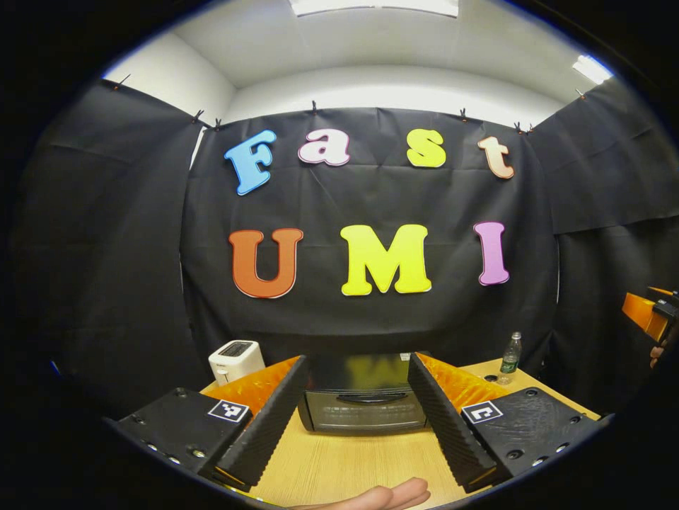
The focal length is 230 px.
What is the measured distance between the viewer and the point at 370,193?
84.5cm

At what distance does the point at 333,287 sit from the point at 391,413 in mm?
510

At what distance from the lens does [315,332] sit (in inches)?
29.14

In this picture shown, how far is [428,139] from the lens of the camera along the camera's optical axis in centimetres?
84.2

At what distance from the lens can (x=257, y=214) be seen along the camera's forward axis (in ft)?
2.770

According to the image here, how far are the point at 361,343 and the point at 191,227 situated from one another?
832mm

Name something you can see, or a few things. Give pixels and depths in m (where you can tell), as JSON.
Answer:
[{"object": "dark bar handle", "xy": [362, 398], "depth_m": 0.326}, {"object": "table", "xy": [352, 471]}, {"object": "white toaster", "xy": [235, 360], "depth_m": 0.508}]

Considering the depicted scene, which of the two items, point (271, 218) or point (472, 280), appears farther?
point (271, 218)

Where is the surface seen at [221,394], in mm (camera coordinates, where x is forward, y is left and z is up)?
(78, 59, -74)

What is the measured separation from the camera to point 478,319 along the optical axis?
711 mm

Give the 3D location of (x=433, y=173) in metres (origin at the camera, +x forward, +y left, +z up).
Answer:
(0.812, -0.377, 0.380)

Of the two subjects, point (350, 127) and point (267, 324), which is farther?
point (350, 127)

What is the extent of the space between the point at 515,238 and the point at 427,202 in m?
0.422

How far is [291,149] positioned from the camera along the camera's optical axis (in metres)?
0.894

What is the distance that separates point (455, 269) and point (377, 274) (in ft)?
0.952

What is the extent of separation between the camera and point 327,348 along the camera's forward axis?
2.392 ft

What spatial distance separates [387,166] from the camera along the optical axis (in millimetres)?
844
